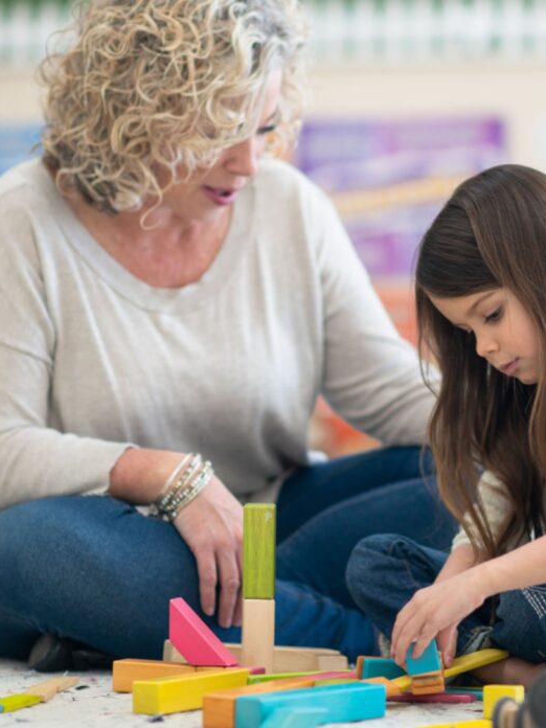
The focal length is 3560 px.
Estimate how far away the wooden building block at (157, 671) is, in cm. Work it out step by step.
Edges: (112, 671), (196, 671)
Physical size: about 7.7 cm
Size in pixels = 196 - 112 = 84 px
Distance from the camera = focal length * physical size / size in pixels = 3560 * 7.7 / 84 = 326.3 cm
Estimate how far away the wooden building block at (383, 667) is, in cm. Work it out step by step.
Edges: (360, 672), (406, 672)
Physical size: about 4.2 cm
Size in pixels = 406 - 360 = 46 px
Distance from the camera = focal length * physical size / size in pixels = 3560 * 4.2 / 46 = 325.0 cm
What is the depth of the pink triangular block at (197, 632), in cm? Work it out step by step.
Edges: (170, 599), (230, 667)
Physical size: about 8.3 cm
Size in pixels = sqrt((230 - 170)^2 + (667 - 599)^2) = 91 px
Distance from the camera = focal length * physical size / size in pixels = 3560 * 8.3 / 91 = 324.7 cm
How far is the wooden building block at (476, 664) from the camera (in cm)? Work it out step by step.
Edges: (444, 673), (505, 651)
Physical size: about 6.0 cm
Size in pixels = sqrt((505 - 444)^2 + (673 - 651)^2) = 65 px
Distance from the camera = focal length * physical size / size in pixels = 3560 * 6.0 / 65 = 328.6 cm
